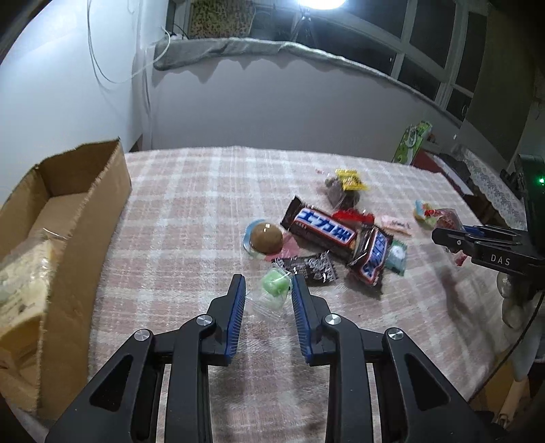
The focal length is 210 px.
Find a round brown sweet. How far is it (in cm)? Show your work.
Pixel: (265, 235)
Edge pixels: (250, 238), (282, 238)
Span in pixels = 282 − 250 = 32 px
Physical span ≈ 2.7 cm
Distance = focal length × physical span ÷ span in pixels = 210 × 2.7 ÷ 32 = 17.7 cm
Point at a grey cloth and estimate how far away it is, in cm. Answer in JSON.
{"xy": [214, 49], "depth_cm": 44.3}
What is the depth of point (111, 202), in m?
0.152
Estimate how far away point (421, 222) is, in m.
0.245
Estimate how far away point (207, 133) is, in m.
0.657
